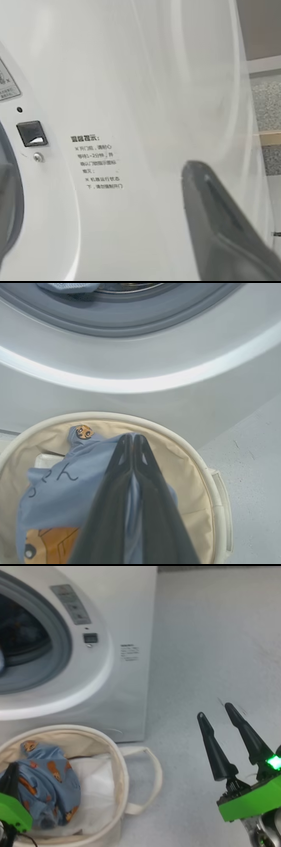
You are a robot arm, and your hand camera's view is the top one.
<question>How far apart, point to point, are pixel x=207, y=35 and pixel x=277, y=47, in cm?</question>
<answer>75.8 centimeters</answer>
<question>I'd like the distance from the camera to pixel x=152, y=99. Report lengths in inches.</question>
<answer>12.3 inches</answer>
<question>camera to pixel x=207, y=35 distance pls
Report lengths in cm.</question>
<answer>46.0 centimeters</answer>
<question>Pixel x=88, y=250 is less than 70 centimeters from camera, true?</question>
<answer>yes</answer>
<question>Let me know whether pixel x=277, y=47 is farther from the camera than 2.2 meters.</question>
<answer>no</answer>
